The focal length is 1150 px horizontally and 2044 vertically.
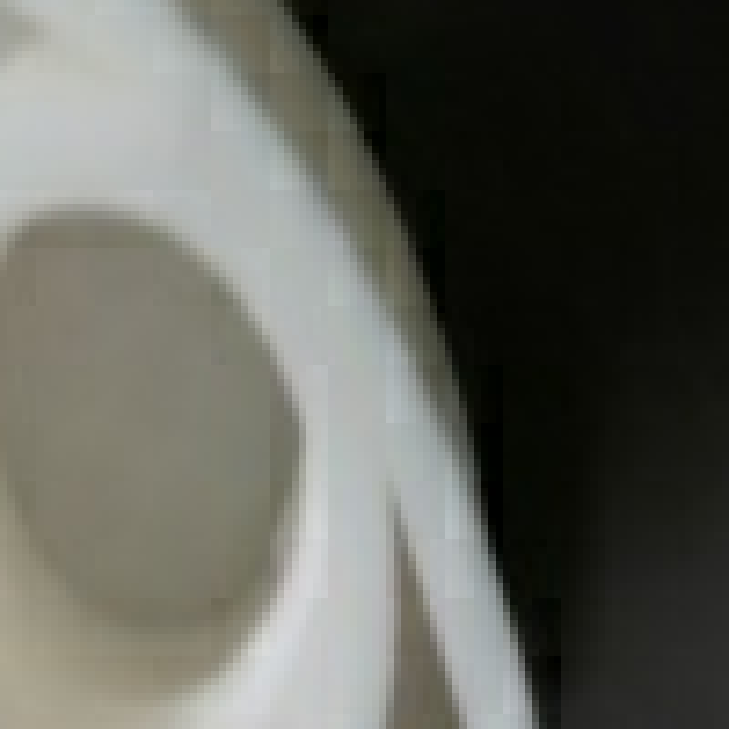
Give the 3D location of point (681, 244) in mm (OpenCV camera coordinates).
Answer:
(26, -6, 92)

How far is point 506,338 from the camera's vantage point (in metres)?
0.093

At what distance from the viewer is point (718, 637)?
0.097 metres

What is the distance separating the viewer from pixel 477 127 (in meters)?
0.090

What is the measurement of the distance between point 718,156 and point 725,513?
1.7 centimetres

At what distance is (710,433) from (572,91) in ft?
0.067

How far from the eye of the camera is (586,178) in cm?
9.1

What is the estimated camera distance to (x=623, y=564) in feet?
0.315

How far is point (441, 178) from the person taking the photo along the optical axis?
91mm

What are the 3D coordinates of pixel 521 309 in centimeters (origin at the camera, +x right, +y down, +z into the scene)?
(1.3, -0.2, 9.2)

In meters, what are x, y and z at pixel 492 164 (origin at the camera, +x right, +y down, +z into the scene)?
(0.010, -0.009, 0.090)

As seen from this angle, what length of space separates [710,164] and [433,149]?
0.074 feet

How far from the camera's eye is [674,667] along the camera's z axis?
0.098 metres

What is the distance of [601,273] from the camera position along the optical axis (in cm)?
9.2

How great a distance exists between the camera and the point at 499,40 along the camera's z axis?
8.9cm
